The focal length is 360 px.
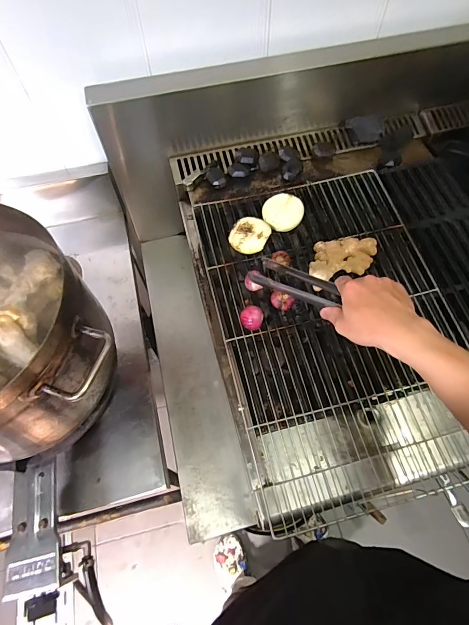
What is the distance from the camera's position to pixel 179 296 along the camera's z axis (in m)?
0.989

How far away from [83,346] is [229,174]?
1.635ft

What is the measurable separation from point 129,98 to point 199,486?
82.5 centimetres

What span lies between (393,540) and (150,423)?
99.1 centimetres

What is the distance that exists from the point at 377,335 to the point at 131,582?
4.082ft

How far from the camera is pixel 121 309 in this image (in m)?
0.857

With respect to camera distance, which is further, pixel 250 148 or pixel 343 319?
pixel 250 148

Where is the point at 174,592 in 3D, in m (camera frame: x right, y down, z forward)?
(-0.191, 0.891, 1.158)

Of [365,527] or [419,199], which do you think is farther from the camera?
[365,527]

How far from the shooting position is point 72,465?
70.5cm

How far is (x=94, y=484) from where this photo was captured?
0.688 meters

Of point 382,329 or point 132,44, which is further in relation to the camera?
point 132,44

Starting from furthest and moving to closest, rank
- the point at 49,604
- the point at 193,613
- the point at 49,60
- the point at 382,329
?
the point at 193,613 > the point at 49,60 > the point at 49,604 > the point at 382,329

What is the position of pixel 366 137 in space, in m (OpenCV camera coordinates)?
(0.302, -0.404, 0.837)

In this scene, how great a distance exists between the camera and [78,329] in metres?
0.467

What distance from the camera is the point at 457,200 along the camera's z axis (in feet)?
2.487

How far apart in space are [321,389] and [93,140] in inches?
26.60

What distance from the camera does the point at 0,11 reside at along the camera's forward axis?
61.4 cm

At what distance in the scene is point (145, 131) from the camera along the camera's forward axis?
0.960 metres

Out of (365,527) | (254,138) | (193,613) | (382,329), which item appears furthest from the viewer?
(365,527)

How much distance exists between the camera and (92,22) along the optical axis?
2.167ft

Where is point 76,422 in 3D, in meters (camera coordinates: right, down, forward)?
(-0.241, 0.167, 0.552)

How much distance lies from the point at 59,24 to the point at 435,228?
79.1cm
